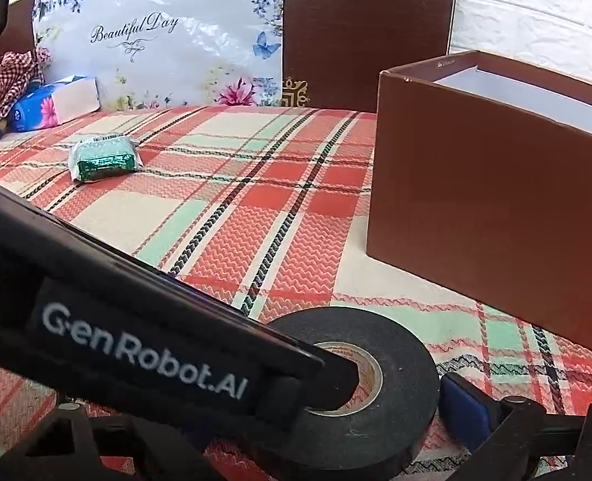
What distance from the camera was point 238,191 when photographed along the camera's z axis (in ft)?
0.991

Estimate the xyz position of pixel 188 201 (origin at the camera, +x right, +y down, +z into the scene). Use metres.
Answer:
(-0.080, -0.030, 0.293)

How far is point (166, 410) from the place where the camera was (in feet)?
0.183

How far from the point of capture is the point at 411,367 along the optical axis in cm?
12.1

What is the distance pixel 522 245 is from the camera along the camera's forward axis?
164 millimetres

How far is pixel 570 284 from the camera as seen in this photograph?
155 millimetres

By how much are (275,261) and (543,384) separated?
15.5cm

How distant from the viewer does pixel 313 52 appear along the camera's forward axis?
47.9 cm

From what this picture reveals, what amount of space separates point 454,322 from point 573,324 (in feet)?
0.208

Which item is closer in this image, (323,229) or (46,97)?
(323,229)

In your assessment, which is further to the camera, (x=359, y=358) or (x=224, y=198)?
(x=224, y=198)

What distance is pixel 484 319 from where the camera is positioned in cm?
18.3

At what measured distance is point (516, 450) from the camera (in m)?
0.062

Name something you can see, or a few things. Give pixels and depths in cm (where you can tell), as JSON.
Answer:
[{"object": "brown box", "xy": [564, 239], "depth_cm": 14.8}, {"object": "black tape roll", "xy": [362, 394]}, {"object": "floral panel", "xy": [160, 37], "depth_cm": 51.5}, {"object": "green packet", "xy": [102, 160], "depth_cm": 32.5}, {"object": "tissue box", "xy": [56, 102], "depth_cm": 50.9}]

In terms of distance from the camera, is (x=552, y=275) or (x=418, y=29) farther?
(x=418, y=29)

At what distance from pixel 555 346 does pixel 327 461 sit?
0.138 meters

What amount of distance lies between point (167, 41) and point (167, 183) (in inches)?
12.72

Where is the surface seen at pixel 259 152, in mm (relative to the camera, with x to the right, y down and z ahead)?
(-35, -83, 373)
